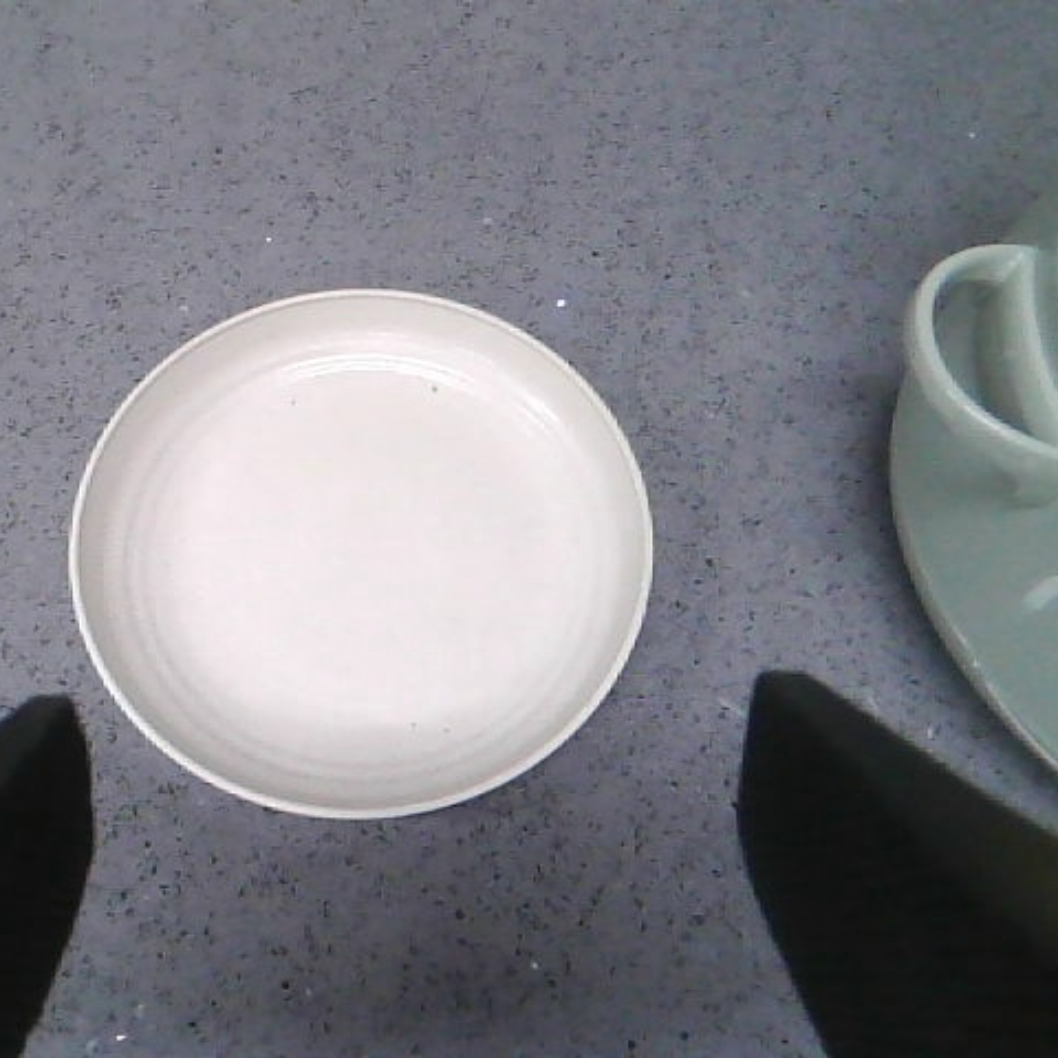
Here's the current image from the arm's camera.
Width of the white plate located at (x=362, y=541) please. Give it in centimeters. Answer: Around 19.0 centimeters across.
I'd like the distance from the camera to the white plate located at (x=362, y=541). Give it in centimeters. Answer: Somewhere near 38.5 centimeters.
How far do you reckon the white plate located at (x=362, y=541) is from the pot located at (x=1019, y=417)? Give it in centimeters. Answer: Roughly 20.4 centimeters in a straight line.
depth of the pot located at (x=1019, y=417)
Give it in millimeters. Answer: 297 millimeters from the camera.
